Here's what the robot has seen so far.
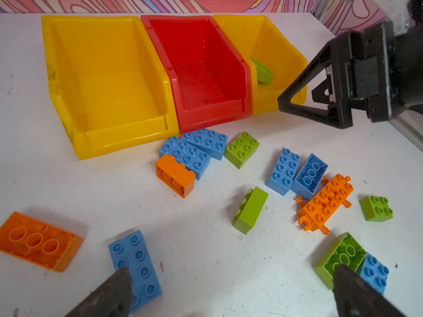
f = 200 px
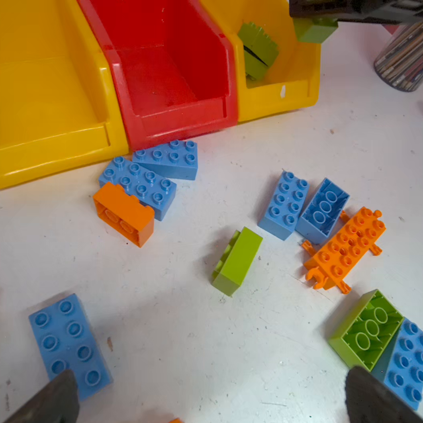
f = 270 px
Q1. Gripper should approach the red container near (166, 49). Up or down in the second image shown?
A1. up

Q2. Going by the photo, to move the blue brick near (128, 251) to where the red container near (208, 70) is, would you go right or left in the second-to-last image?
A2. right

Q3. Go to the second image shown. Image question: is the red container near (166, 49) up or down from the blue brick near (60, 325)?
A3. up

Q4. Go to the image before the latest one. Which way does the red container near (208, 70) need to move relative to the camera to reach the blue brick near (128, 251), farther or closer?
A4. closer

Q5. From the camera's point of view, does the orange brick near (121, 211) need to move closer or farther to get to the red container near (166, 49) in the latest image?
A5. farther

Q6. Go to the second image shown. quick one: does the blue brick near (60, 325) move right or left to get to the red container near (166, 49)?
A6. right

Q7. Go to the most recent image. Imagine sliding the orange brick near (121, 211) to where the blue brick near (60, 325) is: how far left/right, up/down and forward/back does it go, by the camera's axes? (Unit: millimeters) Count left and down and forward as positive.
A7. (+33, +77, -31)

